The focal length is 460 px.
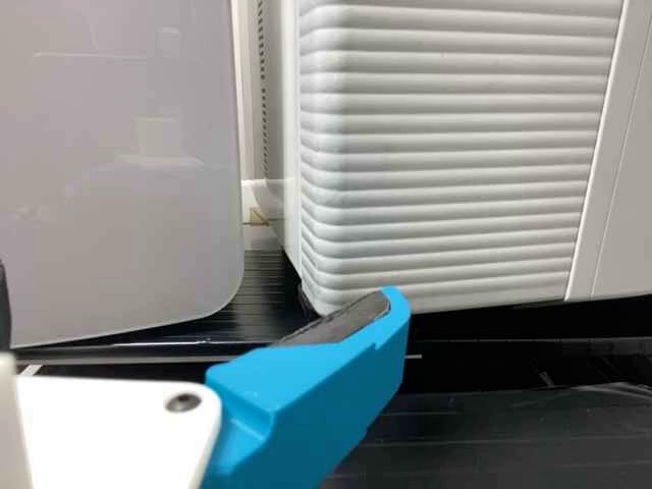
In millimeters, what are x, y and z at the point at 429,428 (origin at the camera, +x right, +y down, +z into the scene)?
(57, 101, 252)

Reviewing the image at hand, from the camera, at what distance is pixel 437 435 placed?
249mm

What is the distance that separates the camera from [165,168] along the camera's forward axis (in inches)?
8.59

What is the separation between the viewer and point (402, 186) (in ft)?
0.666

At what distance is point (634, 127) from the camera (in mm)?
207

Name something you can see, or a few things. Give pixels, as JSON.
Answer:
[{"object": "ribbed door", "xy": [448, 153]}]

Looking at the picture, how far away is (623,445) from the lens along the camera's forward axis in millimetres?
247

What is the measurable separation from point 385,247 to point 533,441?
0.458ft

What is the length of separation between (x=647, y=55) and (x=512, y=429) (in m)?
0.195

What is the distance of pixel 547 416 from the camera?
26.2 centimetres

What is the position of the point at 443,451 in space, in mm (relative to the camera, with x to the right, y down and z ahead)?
(62, 109, 242)

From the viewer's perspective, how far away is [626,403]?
27.1 cm

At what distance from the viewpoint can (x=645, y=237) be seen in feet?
0.750
